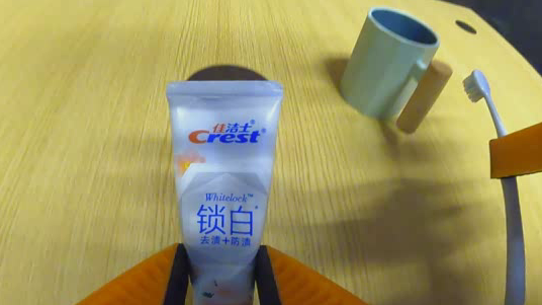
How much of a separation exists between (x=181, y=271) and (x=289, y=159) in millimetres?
168

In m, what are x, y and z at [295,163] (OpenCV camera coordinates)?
(0.021, 0.011, 0.275)

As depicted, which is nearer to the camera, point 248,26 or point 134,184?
point 134,184

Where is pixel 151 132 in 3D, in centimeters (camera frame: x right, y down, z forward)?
(-10.4, -1.9, 26.7)

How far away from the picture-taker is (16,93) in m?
0.260

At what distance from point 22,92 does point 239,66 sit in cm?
24.4

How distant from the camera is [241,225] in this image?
12.7 cm

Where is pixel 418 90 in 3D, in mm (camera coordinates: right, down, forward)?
(140, -60, 277)

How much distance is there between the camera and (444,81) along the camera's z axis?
9.79 inches

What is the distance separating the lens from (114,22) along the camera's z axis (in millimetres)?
367

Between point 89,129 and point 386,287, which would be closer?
point 386,287

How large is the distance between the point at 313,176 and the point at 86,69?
270 millimetres

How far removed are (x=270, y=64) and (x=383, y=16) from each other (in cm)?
14.3

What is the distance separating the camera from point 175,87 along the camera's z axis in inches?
4.23

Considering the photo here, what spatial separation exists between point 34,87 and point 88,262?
8.81 inches

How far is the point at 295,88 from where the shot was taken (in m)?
0.338

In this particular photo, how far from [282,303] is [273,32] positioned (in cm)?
38.6

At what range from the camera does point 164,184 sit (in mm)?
239

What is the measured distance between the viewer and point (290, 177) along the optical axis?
265 millimetres

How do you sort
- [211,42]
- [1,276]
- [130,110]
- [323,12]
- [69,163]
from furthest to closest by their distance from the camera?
[323,12] → [211,42] → [130,110] → [69,163] → [1,276]

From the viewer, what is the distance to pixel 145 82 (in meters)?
0.305

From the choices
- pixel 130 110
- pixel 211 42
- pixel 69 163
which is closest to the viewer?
pixel 69 163

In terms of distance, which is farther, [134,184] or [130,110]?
[130,110]
